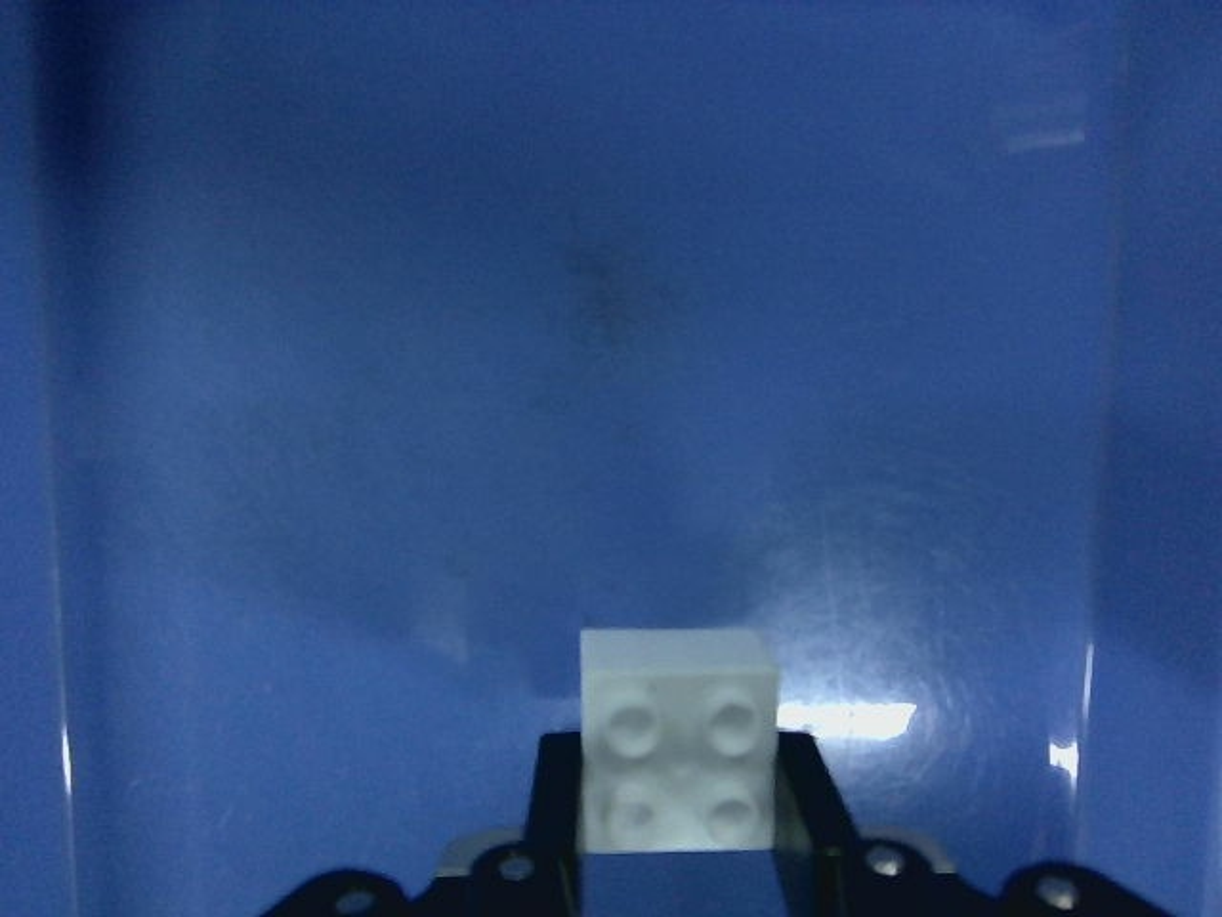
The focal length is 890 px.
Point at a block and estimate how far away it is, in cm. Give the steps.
Position in the image: (676, 702)
Edges: (678, 631), (678, 849)
Apparent size = 849 - 631 = 218 px
Physical size: about 3.6 cm
Distance = focal length * physical size / apparent size = 890 * 3.6 / 218 = 14.7 cm
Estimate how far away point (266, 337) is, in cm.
17.7
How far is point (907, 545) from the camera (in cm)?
18.7
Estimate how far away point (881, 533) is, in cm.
18.7
